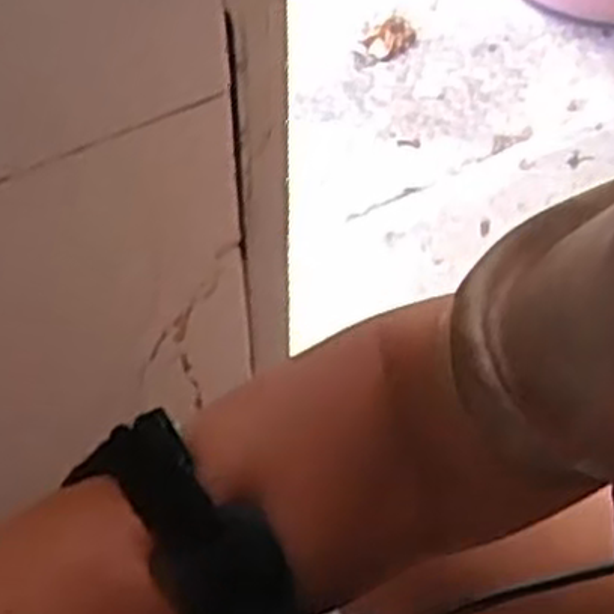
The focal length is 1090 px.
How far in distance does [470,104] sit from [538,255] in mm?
939

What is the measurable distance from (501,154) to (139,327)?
656 mm

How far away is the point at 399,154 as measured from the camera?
1191 millimetres

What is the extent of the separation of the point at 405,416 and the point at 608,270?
0.279ft

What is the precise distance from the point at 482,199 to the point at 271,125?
0.626 metres

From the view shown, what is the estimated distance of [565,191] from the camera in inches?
42.55

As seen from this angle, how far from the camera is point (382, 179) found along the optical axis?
45.58 inches

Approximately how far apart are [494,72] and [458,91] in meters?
0.056

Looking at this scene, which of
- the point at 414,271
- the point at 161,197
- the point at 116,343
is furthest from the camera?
the point at 414,271

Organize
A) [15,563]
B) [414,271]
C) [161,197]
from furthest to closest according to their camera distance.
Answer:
[414,271] → [161,197] → [15,563]

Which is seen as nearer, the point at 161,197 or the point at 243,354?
the point at 161,197

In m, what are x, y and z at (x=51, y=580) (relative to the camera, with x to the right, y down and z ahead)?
(-0.071, 0.076, 0.312)

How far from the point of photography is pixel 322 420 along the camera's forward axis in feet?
1.144

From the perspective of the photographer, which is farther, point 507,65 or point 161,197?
point 507,65

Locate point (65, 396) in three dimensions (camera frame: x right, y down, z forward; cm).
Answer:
(-12.8, 4.7, 58.5)

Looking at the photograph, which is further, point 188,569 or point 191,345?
point 191,345

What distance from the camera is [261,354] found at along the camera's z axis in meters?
0.633

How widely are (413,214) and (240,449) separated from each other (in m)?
0.757

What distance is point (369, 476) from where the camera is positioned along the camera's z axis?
1.126 feet

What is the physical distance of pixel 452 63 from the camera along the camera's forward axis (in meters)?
1.272

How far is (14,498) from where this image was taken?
61.7cm

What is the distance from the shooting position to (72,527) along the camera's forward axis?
326 millimetres

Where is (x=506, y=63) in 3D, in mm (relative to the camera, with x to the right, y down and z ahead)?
(238, -289, 1274)
